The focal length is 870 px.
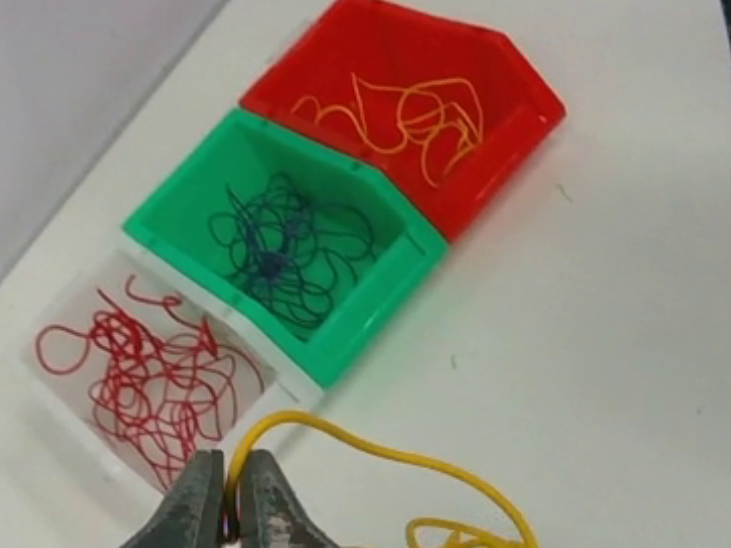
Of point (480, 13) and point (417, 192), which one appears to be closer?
point (417, 192)

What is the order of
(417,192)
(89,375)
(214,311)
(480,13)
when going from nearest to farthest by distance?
(214,311) < (89,375) < (417,192) < (480,13)

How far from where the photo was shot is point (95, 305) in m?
0.564

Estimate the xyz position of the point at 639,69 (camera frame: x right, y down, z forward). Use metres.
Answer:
(0.181, -0.136, 0.632)

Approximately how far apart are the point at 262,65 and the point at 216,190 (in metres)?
0.195

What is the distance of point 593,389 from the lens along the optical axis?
1.666ft

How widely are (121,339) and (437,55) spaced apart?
0.289 m

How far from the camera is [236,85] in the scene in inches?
29.99

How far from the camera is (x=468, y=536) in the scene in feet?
1.563

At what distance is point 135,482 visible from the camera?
0.519 meters

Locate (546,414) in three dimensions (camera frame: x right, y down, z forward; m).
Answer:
(0.101, 0.080, 0.507)

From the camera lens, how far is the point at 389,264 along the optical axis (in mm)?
545

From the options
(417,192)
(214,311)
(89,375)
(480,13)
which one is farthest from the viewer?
(480,13)

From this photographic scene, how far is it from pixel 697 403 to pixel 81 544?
0.394 metres

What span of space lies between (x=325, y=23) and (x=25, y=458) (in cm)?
38.1

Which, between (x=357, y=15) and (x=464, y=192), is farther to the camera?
(x=357, y=15)

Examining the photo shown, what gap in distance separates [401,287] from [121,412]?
0.206 m

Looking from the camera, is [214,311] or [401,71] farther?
[401,71]

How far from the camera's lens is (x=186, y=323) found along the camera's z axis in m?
0.575

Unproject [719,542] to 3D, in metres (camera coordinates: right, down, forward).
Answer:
(0.172, 0.133, 0.443)

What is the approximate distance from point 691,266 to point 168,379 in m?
0.333

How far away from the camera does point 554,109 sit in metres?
0.588

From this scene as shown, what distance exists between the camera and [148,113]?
78.2cm
